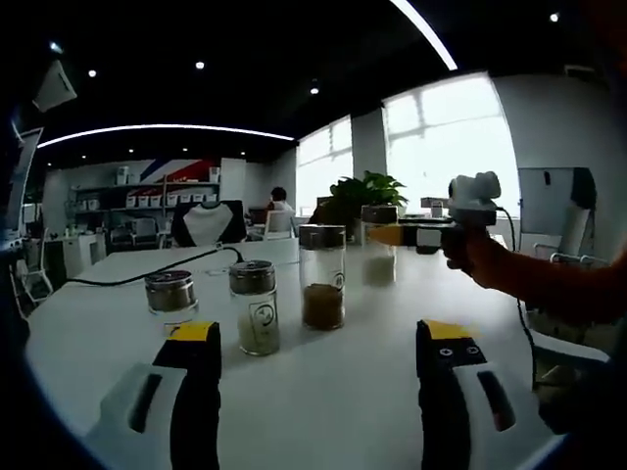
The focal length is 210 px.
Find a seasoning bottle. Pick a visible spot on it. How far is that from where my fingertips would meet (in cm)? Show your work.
Where the fingertips would meet: pixel (315, 313), depth: about 12.4 cm
Seasoning bottle: pixel (320, 242), depth: about 21.6 cm
Ahead = object depth - fingertip depth = 21.6 - 12.4 = 9.2 cm
Right of the fingertips: about 0.3 cm
Down from the fingertips: about -4.2 cm
Distance = sqrt(ahead^2 + right^2 + down^2) = sqrt(9.2^2 + 0.3^2 + (-4.2)^2) = 10.1 cm
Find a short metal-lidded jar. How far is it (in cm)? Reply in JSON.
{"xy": [377, 269], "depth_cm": 28.6}
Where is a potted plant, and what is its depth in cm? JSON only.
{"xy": [377, 190], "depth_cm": 90.2}
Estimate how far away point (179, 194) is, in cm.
397.8
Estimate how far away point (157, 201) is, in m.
3.56
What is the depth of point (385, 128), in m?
2.56
